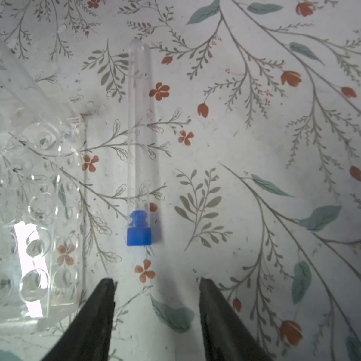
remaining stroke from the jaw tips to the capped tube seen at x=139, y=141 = 9 cm
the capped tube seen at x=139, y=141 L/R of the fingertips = left
